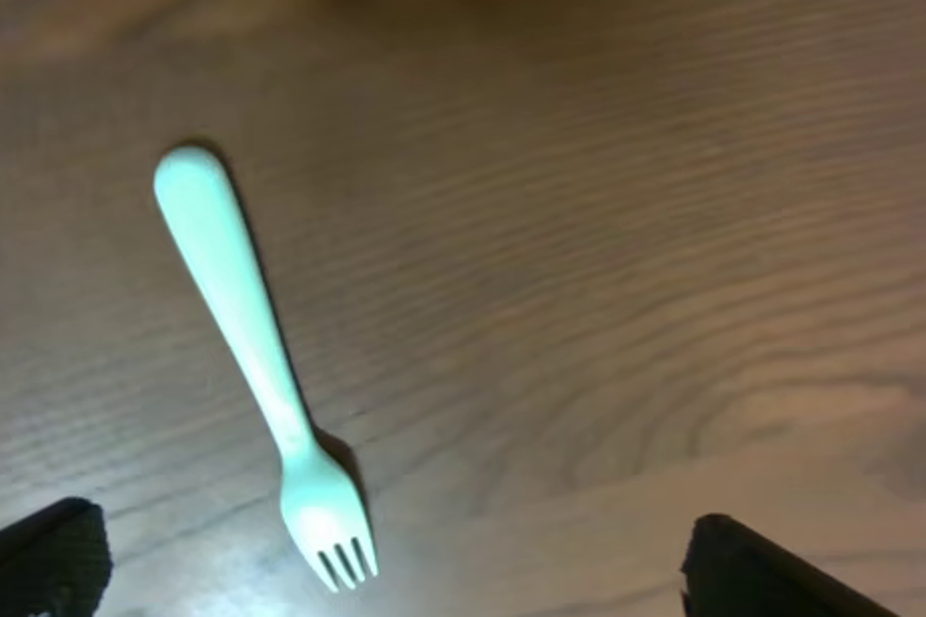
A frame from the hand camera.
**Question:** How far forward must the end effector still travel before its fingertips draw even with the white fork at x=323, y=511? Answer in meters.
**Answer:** Around 0.101 meters forward.

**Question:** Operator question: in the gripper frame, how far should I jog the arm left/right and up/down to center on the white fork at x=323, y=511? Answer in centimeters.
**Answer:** In the gripper's frame, pointing the fingers straight at the white fork at x=323, y=511 calls for a shift of 2.3 centimeters to the left and 7.9 centimeters down.

